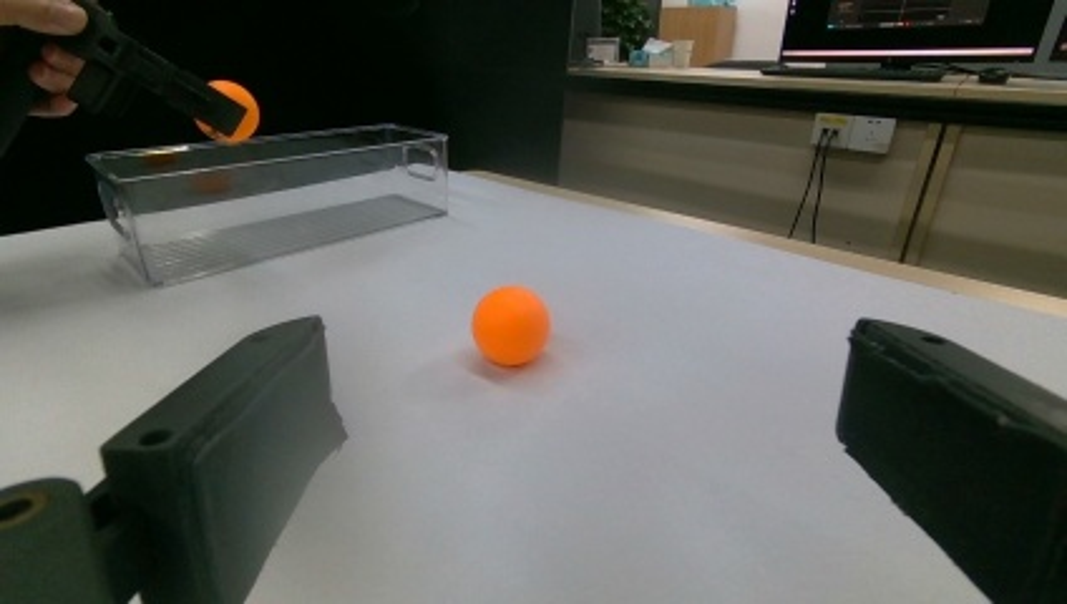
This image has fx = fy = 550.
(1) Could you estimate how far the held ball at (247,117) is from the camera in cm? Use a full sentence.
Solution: In camera coordinates, the held ball at (247,117) has a depth of 36.5 cm.
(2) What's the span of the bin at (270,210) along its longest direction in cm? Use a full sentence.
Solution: The longest visible dimension of the bin at (270,210) is 25.4 cm.
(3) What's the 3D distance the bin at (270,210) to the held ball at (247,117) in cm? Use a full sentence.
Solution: The estimated distance from the held ball at (247,117) to the bin at (270,210) is 6.5 cm.
